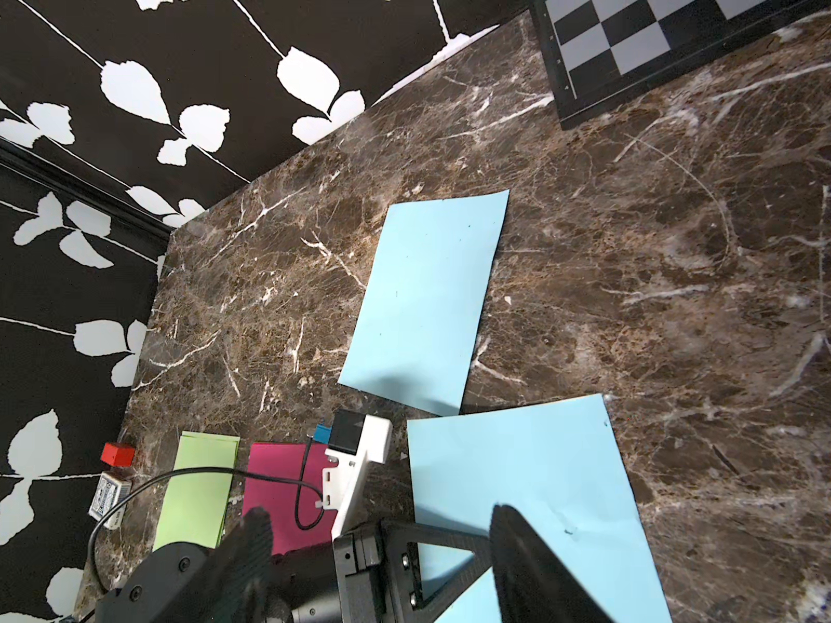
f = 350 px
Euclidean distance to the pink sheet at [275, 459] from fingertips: 35.2 centimetres
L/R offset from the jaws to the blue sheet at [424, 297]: 4.8 centimetres right
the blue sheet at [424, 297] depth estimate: 36.2 centimetres
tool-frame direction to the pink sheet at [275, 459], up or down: down
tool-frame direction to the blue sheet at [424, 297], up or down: down
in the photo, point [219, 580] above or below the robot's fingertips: below
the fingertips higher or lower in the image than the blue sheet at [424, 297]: lower
